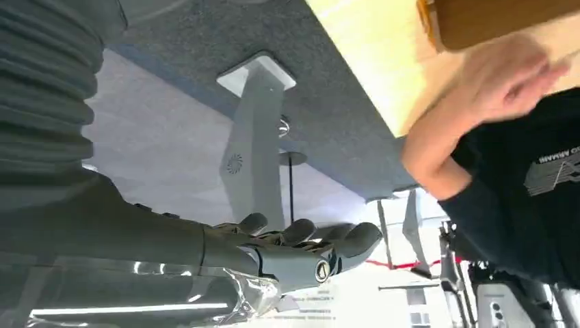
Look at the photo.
How far is the point at 135,70 from where the picture was taken? A rough figure will do. Say it as you would aloud.
One hundred forty-three centimetres
What is the true 3D distance from the point at 198,122 to the point at 135,70? A rough figure will do. Say it as you would aloud.
Fifty-five centimetres
How far away does the point at 148,73 sit from the point where this was shot? A rough figure will do. Say it as you would aloud.
One hundred forty-five centimetres
I need the depth offset of the point at 387,165 relative to the point at 457,292, please. A rough figure will do. Say it as you would aloud.
One hundred ten centimetres
Does the point at 479,219 appear deeper in the image than the point at 314,130? Answer yes or no.
No
I'd like the distance from the camera to the point at 198,122. A rough figure will do. Say it as you would aloud.
One hundred ninety-two centimetres
Straight-line distance, the point at 457,292 to the point at 479,219? A rough figure will do. Say it as you would aloud.
One hundred thirty-seven centimetres
